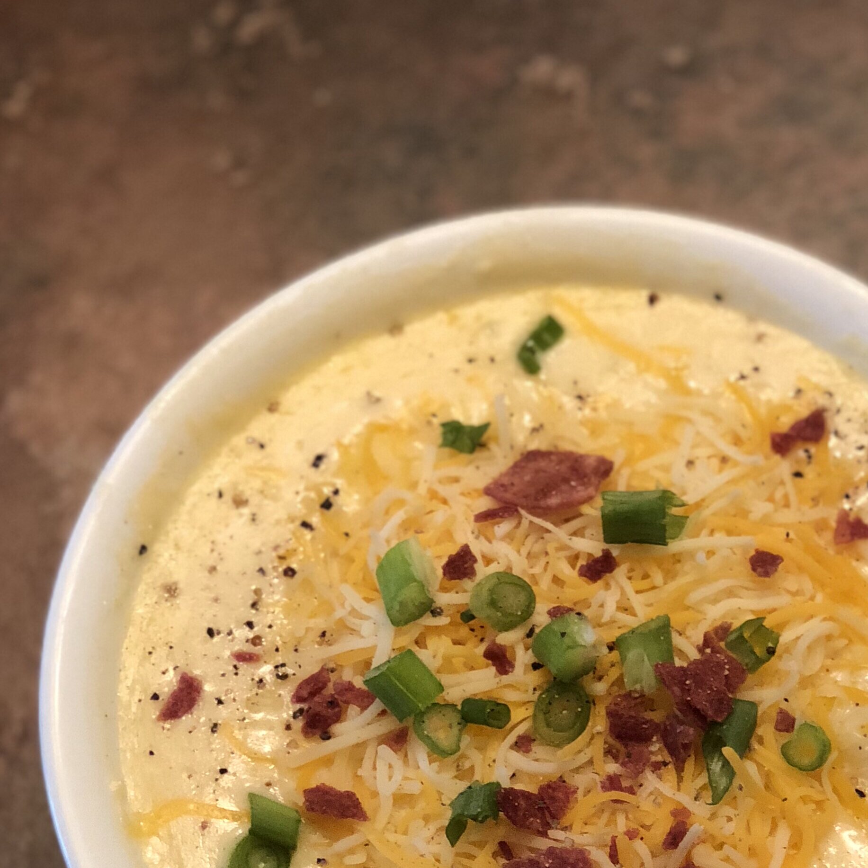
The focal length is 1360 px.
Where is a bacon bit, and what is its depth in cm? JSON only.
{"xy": [550, 480], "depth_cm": 17.2}
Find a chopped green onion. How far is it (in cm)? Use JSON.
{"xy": [727, 738], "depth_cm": 15.7}
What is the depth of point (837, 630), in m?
0.16
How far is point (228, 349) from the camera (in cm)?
18.5
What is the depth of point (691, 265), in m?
0.19
